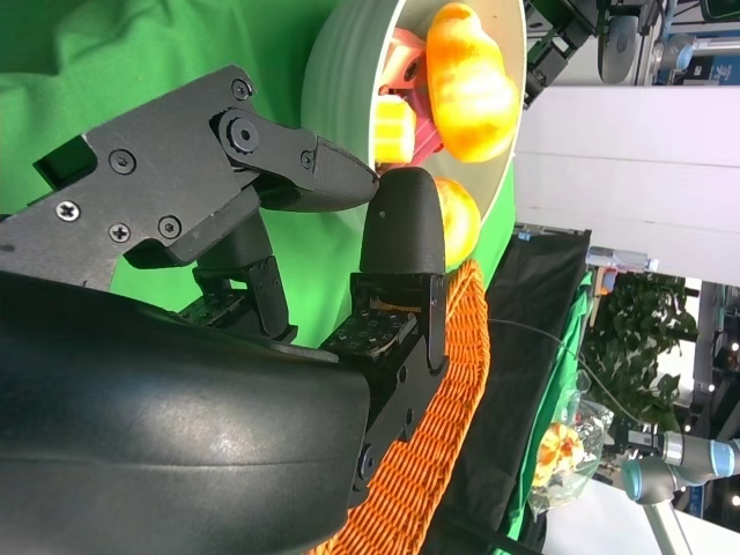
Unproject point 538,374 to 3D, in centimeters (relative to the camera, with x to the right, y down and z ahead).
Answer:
(36.6, 22.0, 100.7)

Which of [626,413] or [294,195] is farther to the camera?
[626,413]

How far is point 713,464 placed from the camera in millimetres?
1029

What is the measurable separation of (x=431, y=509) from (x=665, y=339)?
4861mm

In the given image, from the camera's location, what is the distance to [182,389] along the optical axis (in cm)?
6.9

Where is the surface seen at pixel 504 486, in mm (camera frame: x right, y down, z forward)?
(252, 409, 870)

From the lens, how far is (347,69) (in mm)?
215

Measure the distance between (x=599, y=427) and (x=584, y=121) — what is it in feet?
5.696

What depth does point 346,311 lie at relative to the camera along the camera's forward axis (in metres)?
0.384

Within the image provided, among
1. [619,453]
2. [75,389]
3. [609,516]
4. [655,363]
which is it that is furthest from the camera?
[655,363]

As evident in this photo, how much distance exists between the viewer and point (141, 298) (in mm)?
222

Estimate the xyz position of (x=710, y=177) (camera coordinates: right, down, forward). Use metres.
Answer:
(1.618, -0.478, 2.145)

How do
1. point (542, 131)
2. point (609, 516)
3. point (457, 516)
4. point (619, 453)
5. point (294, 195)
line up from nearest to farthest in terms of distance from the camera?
point (294, 195) → point (457, 516) → point (619, 453) → point (609, 516) → point (542, 131)

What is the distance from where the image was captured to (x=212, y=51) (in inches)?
9.04

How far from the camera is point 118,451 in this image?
0.202 ft

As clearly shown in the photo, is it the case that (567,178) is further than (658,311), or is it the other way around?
(658,311)

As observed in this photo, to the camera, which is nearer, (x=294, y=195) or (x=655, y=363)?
(x=294, y=195)

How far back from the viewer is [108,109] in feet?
0.628

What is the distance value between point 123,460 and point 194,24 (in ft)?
0.731

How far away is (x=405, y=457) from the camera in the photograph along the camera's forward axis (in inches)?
17.88

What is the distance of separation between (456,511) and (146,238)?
0.914m

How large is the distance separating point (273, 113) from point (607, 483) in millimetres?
2036

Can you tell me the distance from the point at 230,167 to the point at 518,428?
961 millimetres
